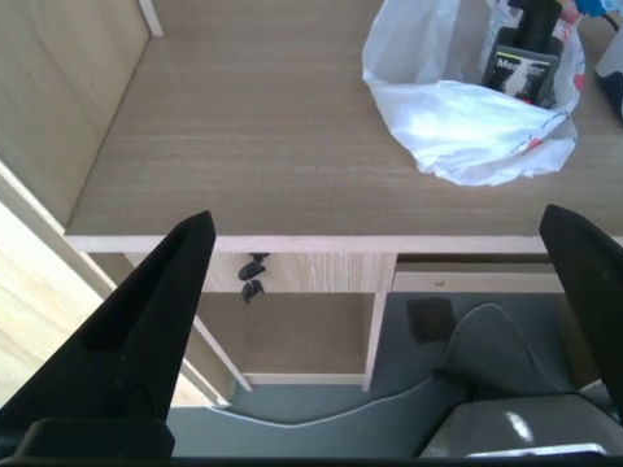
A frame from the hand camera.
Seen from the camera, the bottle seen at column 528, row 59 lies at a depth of 39.1 cm.
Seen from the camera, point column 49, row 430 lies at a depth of 6.6 cm.
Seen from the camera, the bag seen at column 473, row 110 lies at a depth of 37.5 cm.
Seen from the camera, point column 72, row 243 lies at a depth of 42.4 cm.
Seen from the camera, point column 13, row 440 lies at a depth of 6.9 cm.
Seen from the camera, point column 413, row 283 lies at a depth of 50.9 cm.
